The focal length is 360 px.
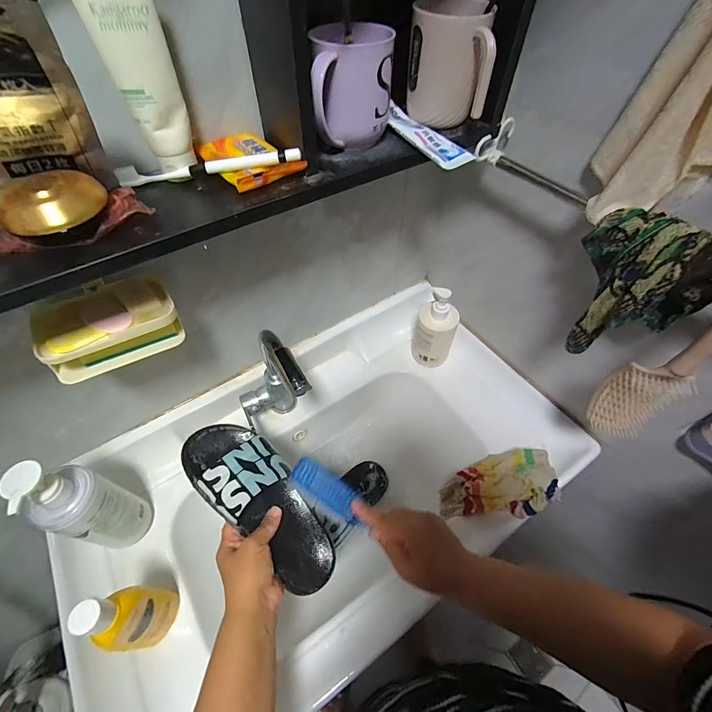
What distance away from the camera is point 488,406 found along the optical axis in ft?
2.32

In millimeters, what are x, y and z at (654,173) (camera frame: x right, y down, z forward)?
(299, -183, 361)

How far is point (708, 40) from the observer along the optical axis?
0.967 ft

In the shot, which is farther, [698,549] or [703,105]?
[698,549]

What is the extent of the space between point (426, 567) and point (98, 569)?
50.3cm

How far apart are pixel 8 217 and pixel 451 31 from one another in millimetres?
439

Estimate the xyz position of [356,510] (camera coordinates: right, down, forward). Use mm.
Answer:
(1, 184, 430)

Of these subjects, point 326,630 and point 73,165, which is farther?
point 326,630

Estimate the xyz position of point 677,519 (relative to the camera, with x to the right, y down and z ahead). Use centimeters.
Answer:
(52.2, 26.6, 58.6)

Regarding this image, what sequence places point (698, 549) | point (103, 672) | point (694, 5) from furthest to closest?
point (698, 549) → point (103, 672) → point (694, 5)

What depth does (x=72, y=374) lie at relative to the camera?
39.1cm

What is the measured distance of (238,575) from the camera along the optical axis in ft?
1.27

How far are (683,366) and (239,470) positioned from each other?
1.649 feet

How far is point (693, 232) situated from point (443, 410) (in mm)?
469

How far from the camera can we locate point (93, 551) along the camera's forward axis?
0.56 meters

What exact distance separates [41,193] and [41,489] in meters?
0.33

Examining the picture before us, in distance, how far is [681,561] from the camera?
611mm

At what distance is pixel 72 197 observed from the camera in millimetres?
293

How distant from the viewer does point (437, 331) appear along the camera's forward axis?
2.192 ft

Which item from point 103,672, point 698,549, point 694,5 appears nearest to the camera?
point 694,5

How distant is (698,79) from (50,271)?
56.5cm

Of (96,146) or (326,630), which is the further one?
(326,630)

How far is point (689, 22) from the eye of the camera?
0.31 meters
